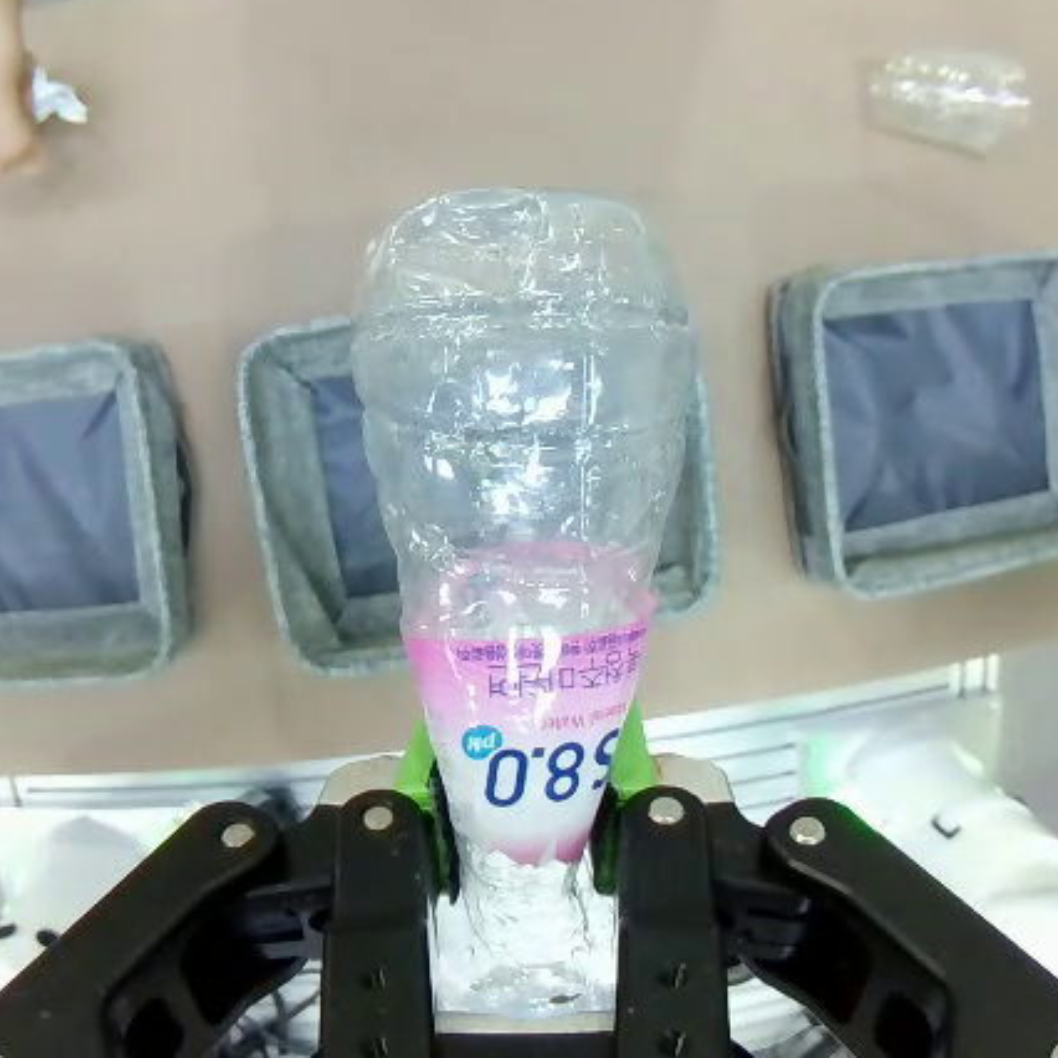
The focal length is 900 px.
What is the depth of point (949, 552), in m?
0.61
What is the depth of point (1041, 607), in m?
0.67
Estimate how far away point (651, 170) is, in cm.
61.2
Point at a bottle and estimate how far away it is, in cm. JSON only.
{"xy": [522, 326], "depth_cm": 10.5}
